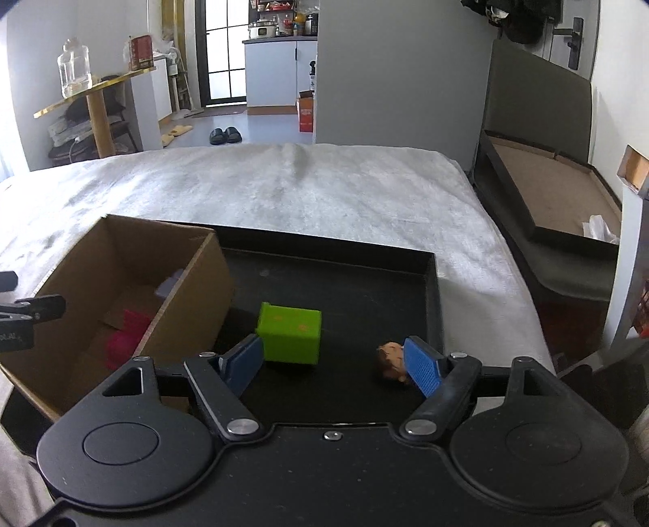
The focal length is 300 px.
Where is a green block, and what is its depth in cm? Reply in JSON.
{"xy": [289, 332], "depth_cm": 21.0}
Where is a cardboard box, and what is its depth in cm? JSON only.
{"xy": [113, 269], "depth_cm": 25.2}
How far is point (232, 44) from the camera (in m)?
2.233
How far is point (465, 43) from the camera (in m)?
1.011
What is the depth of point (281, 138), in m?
1.860
